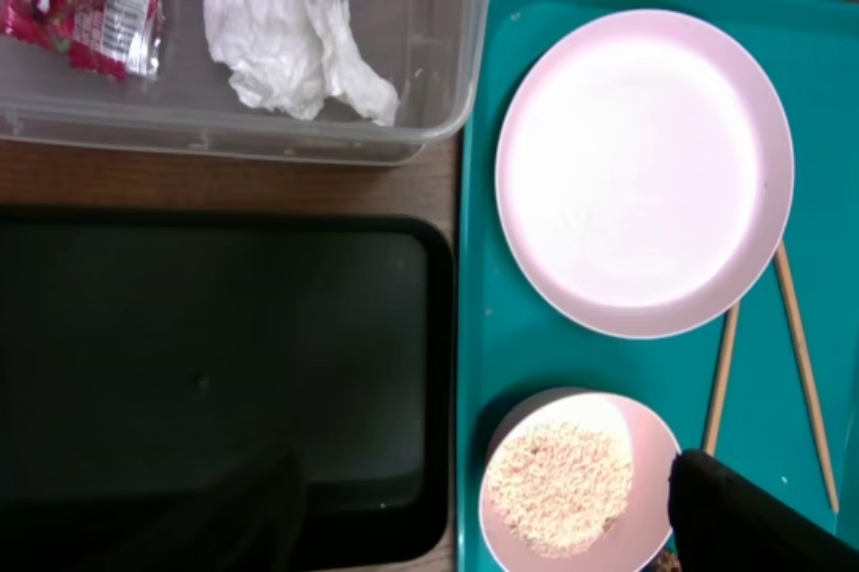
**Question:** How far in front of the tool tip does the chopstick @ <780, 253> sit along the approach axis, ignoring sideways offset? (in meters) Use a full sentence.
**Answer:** The forward offset of the chopstick @ <780, 253> from the gripper's fingertips along the gripper's axis is 0.244 meters.

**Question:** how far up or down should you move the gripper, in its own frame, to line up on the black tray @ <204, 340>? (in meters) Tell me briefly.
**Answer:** Move 0.077 meters down.

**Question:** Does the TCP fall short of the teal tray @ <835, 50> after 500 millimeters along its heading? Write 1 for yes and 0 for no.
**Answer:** 0

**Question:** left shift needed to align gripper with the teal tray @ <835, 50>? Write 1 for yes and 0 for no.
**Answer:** 0

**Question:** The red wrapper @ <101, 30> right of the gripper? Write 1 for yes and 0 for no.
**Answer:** 0

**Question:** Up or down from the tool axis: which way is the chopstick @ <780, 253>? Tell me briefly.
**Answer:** It's down in the gripper's frame.

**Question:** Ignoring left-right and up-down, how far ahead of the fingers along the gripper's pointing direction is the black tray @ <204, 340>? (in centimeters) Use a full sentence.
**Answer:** Only counting the approach direction, the black tray @ <204, 340> is forward of the fingertip plane by 16.8 centimeters.

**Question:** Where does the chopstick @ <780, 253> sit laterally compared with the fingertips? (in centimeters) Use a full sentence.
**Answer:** The arm's lateral step to align the jaws with the chopstick @ <780, 253> is 19.1 centimeters to the right.

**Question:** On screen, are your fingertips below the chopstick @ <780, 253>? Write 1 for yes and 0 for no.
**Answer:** 1.

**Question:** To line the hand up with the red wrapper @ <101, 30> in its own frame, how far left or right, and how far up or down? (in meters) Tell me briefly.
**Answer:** Shift 0.180 meters to the left and 0.075 meters up.

